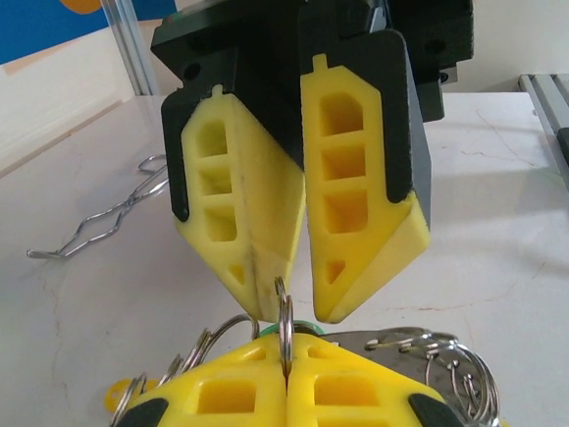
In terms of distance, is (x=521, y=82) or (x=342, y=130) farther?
(x=521, y=82)

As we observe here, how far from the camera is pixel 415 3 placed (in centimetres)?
11.2

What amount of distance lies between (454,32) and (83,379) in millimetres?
295

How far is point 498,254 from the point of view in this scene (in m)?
0.309

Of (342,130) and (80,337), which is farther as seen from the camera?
(80,337)

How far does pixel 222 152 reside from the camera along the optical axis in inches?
4.60

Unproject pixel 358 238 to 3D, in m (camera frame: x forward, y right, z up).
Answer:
(0.090, 0.017, -0.006)

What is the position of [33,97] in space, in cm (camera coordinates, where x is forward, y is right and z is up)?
(62.5, -41.2, 19.1)

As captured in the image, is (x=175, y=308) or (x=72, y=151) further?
(x=72, y=151)

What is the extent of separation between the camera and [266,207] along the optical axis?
0.117m

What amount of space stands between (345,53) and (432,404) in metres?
0.076

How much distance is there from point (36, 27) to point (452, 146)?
26.16 inches

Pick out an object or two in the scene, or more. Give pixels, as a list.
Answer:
- small split ring [284, 316]

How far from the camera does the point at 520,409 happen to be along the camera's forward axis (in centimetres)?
21.4

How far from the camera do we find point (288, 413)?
61mm

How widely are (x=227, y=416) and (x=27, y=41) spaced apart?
74.6 cm

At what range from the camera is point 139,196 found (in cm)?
44.9

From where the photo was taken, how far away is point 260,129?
4.70 inches
